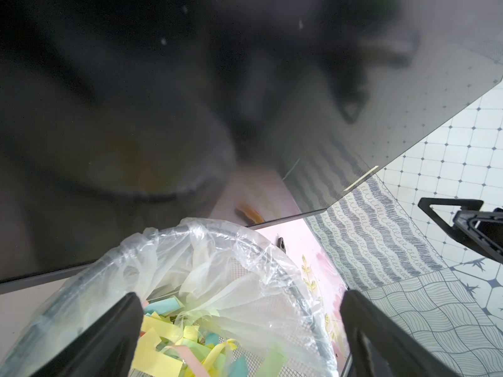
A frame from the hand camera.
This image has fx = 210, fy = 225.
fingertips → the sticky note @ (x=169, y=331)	9 inches.
